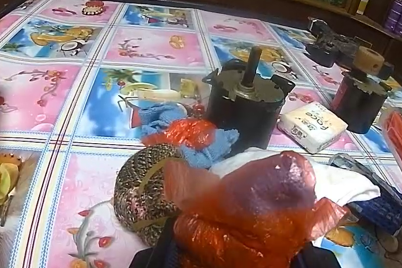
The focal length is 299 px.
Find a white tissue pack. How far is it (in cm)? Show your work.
Pixel: (313, 125)
Endpoints: (292, 110), (333, 142)
Apparent size = √((333 - 292)² + (142 - 110)²) = 52 px
True size ≈ 5.2 cm
Depth = focal length · true size / apparent size = 299 · 5.2 / 52 = 29.9 cm
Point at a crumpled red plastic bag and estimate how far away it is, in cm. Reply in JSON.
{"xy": [240, 236], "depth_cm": 8.7}
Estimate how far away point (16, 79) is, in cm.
25.8
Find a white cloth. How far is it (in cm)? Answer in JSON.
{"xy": [337, 183], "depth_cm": 15.1}
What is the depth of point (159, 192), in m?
0.153
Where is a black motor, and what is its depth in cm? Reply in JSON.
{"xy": [245, 105], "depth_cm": 21.3}
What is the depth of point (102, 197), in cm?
18.5
